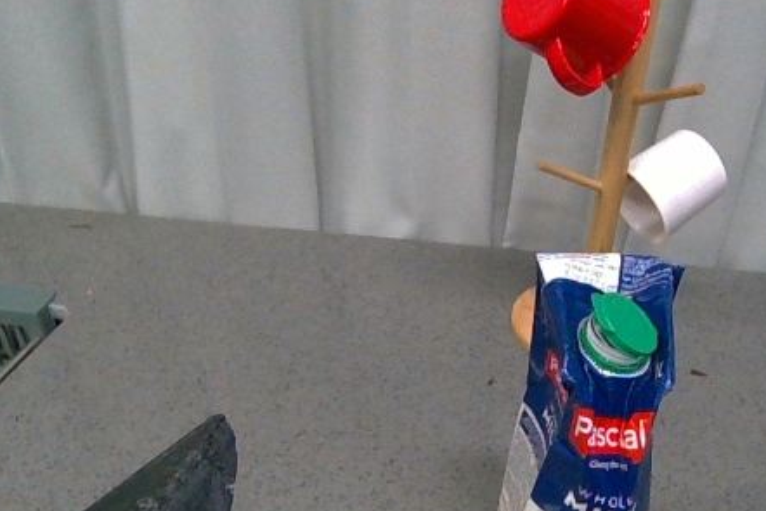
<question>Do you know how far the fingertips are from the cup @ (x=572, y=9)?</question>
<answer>0.369 meters</answer>
